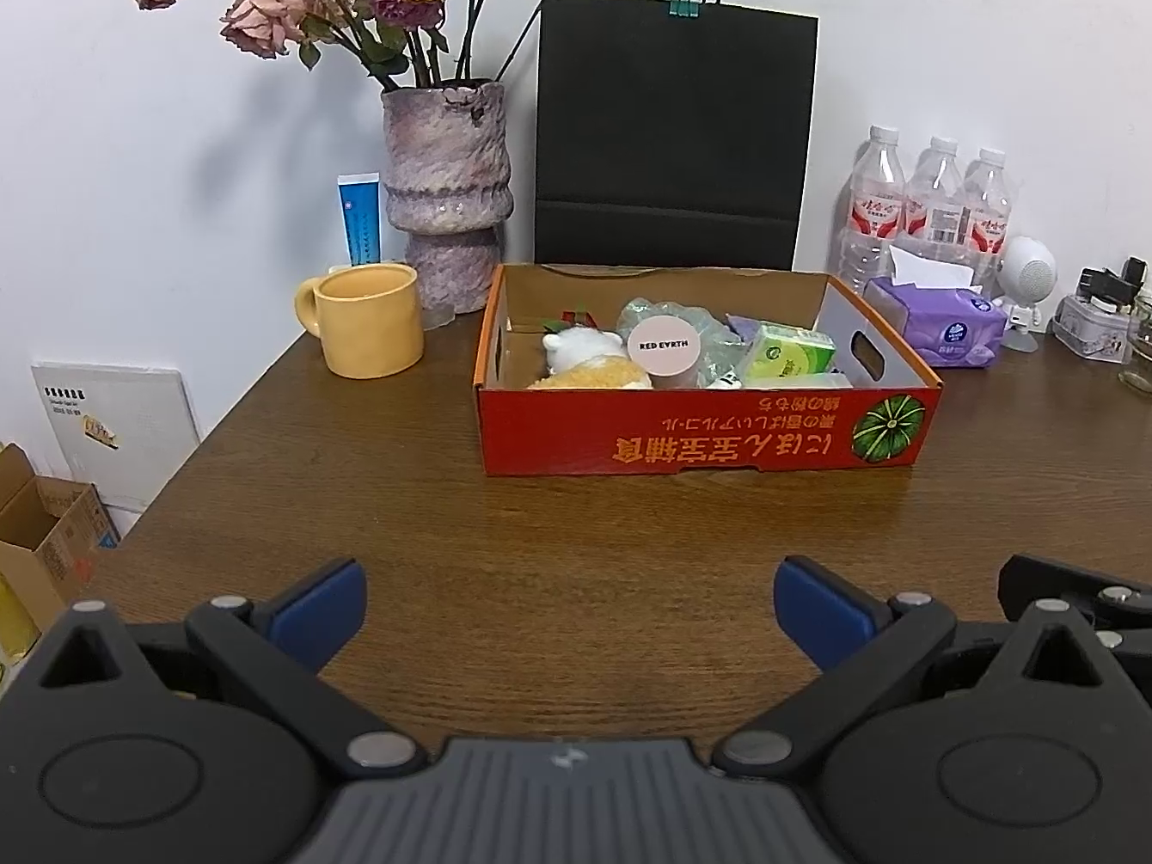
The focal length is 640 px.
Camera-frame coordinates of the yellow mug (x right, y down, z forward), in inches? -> (-6.8, -2.8, 20.3)
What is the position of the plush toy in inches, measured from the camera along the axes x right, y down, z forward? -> (0.5, -1.6, 18.4)
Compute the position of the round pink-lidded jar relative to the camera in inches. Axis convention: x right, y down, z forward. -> (2.7, -1.7, 18.6)
